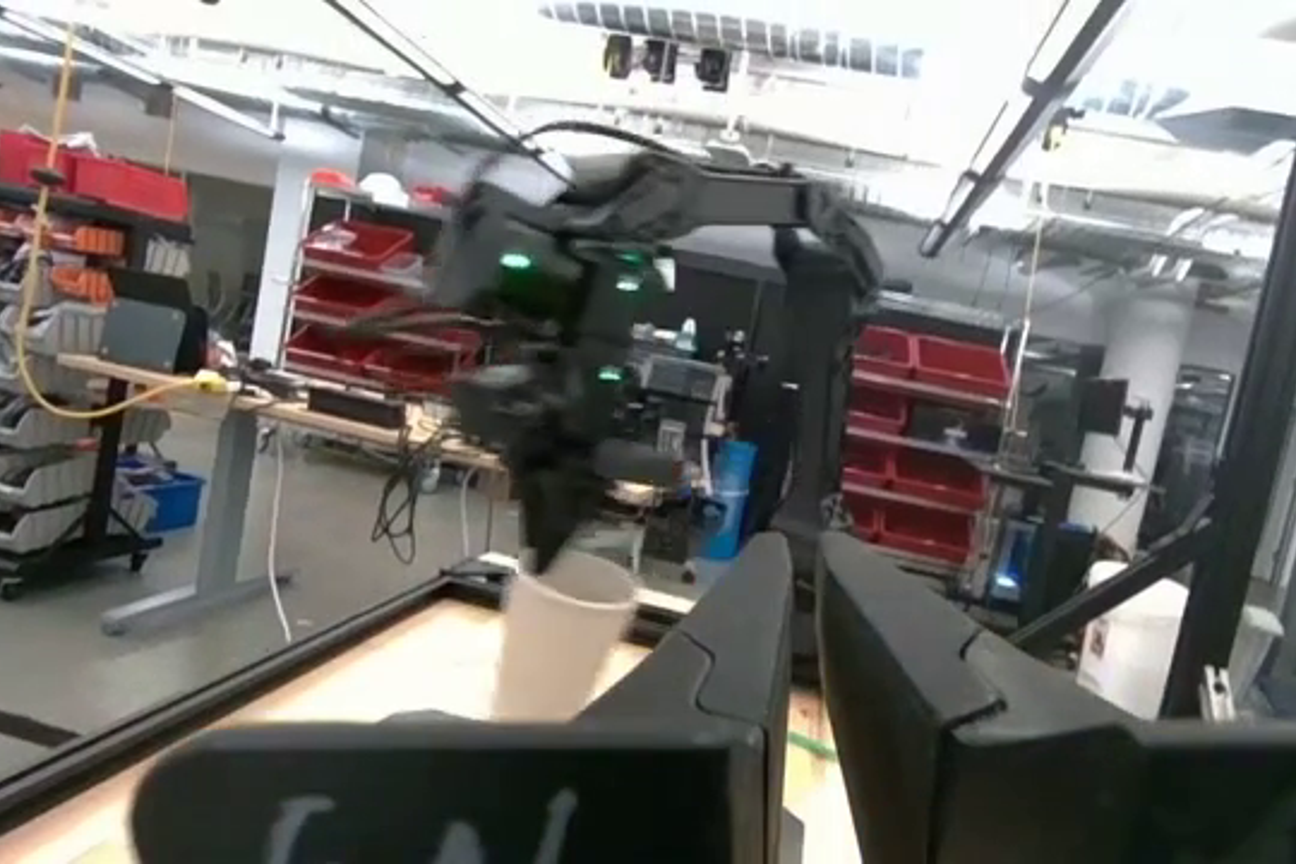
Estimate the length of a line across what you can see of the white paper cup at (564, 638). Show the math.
Actual span: about 6.7 cm
Edge pixels: (505, 632), (615, 644)
Span in the image = sqrt((615 - 505)^2 + (644 - 632)^2) = 111 px
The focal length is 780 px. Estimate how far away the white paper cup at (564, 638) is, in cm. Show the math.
Distance from the camera = focal length * actual span / span in the image = 780 * 6.7 / 111 = 47.1 cm
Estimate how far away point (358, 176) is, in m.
5.13
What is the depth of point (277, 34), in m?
4.48
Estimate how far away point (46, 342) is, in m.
2.33
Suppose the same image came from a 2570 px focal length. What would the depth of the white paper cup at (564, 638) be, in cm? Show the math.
Distance from the camera = focal length * actual span / span in the image = 2570 * 6.7 / 111 = 155.1 cm
